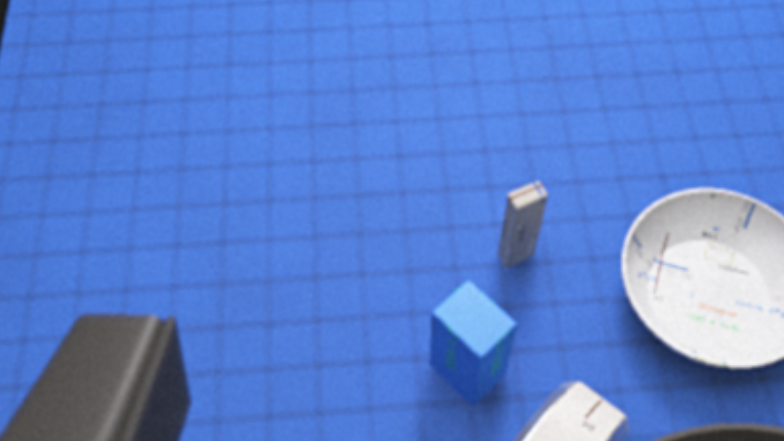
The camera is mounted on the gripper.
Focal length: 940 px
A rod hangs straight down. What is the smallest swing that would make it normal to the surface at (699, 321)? 0°
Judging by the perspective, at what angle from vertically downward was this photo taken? 30°
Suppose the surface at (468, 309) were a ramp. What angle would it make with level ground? 0°
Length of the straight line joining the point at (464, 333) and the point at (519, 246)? 9 cm
